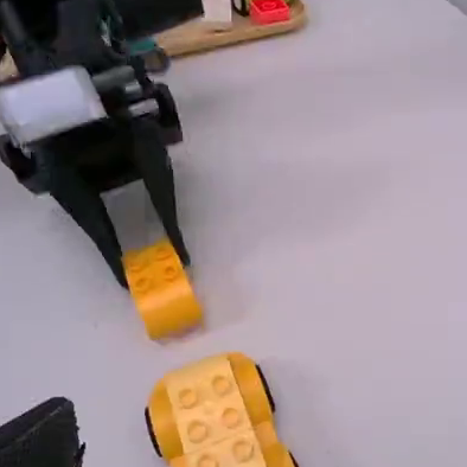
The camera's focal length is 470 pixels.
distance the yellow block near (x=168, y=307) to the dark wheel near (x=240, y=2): 0.374 meters
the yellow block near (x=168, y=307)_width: 0.031 meters
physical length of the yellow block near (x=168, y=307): 0.055 meters
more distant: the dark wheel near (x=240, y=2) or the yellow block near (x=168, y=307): The dark wheel
